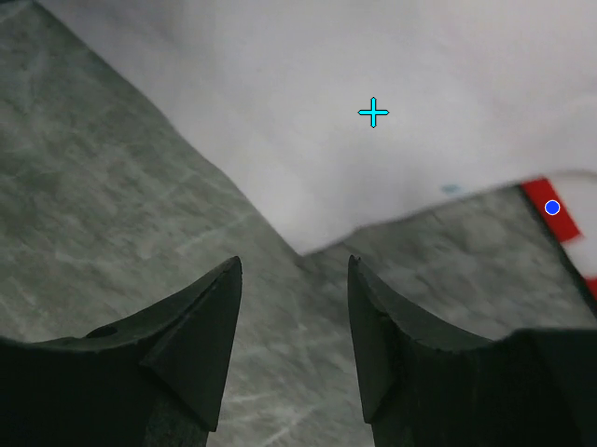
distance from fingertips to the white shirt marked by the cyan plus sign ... 8cm
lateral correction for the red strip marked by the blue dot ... right: 11cm
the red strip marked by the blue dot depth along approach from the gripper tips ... 2cm
